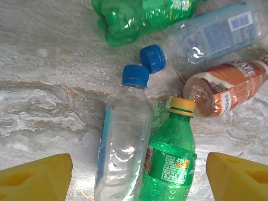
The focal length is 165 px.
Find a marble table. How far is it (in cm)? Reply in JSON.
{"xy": [42, 84], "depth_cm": 19.7}
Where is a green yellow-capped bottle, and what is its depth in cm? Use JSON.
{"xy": [171, 161], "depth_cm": 17.6}
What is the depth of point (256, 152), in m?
0.274
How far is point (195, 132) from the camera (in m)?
0.247
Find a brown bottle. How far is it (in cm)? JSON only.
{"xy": [226, 88], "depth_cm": 18.3}
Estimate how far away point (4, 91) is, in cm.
18.8
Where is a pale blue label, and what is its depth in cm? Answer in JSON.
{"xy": [209, 36], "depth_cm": 18.3}
